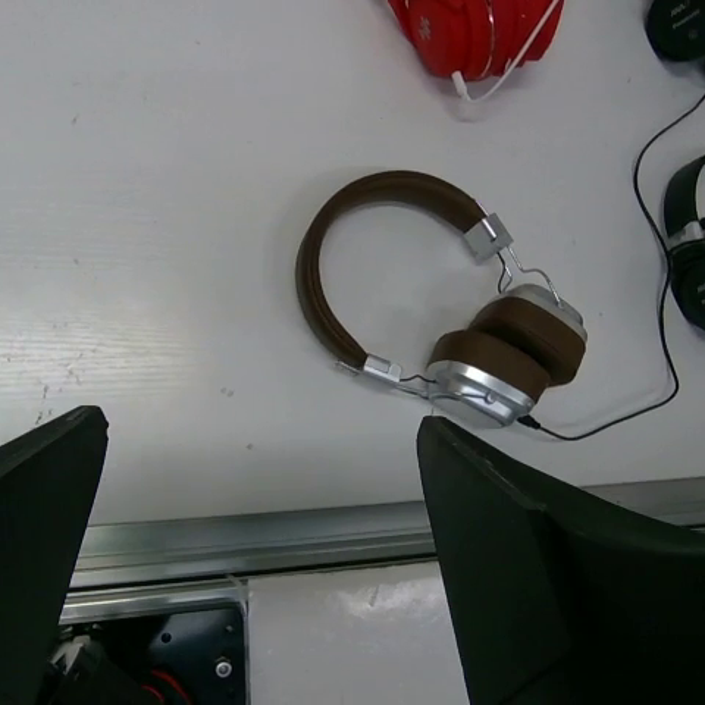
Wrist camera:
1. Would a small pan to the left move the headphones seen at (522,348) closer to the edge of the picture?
Yes.
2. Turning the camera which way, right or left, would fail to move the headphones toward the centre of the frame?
Left.
